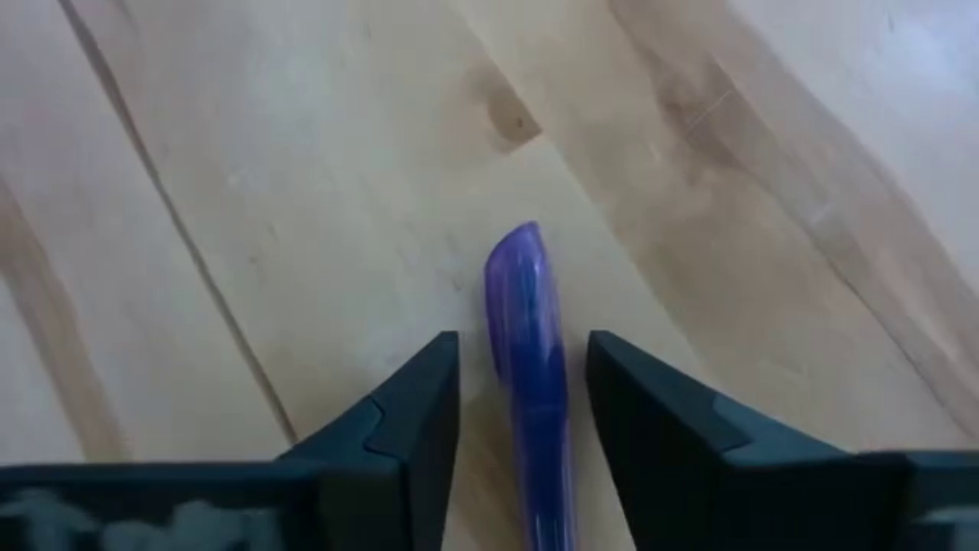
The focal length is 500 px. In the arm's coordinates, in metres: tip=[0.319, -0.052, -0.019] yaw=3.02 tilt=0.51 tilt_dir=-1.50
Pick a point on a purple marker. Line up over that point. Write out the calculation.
Purple marker: pixel (530, 368)
Where the gripper would land: (534, 356)
Offset right in the image ≈ -0.001 m
Offset up in the image ≈ -0.002 m
Image right, in the arm's axes = (cos(yaw), sin(yaw)) = (cos(3.02), sin(3.02)) = (-0.993, 0.121)
Image up, in the arm's axes = (-sin(yaw), cos(yaw)) = (-0.121, -0.993)
Move = offset right × image right + offset up × image up = -0.001 × (-0.993, 0.121) + (-0.002) × (-0.121, -0.993) = (0.001, 0.002) m
Target = tip + move = (0.319, -0.052) + (0.001, 0.002) = (0.320, -0.050) m
Distance to move = √(0.001² + 0.002²) = 0.002 m
Lined up before moving (within 0.02 m)? 0.002 < 0.02, so yes
